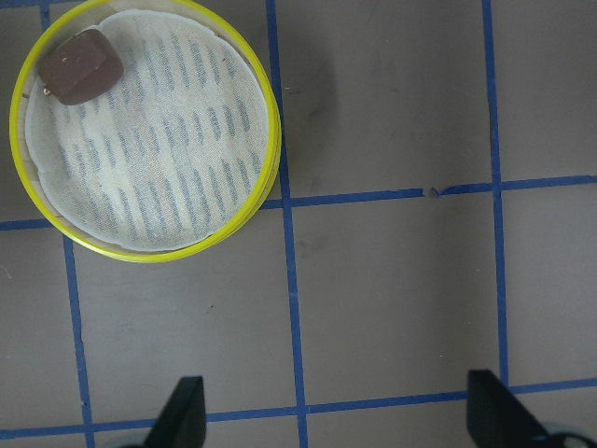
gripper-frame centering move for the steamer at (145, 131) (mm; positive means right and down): (-159, -122)
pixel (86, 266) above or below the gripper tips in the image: above
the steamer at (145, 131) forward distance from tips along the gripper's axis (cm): 26
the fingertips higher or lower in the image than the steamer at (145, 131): lower
